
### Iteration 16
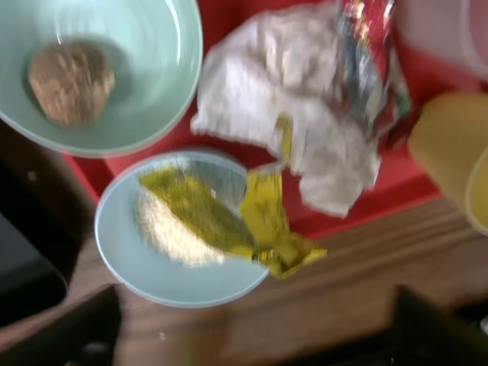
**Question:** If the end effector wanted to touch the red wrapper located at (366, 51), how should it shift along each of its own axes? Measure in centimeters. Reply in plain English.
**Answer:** 5 cm right, 6 cm up and 10 cm forward from the fingertips.


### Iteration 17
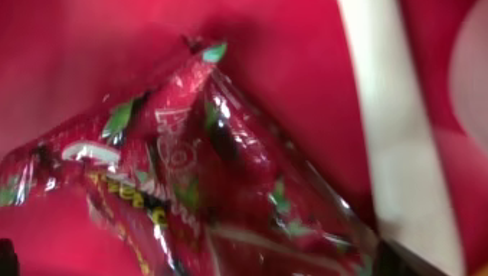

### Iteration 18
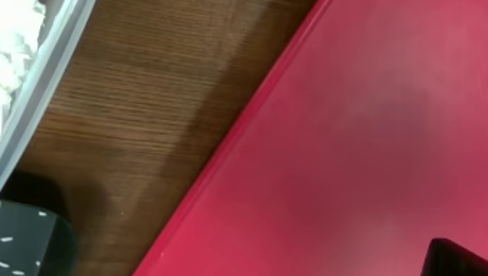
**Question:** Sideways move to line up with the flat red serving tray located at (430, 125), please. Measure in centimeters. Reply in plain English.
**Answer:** Around 16 cm right.

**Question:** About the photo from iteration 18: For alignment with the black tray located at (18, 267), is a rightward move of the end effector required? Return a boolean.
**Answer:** False

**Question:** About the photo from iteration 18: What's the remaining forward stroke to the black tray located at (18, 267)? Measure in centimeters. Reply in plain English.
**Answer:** Looks like 13 cm.

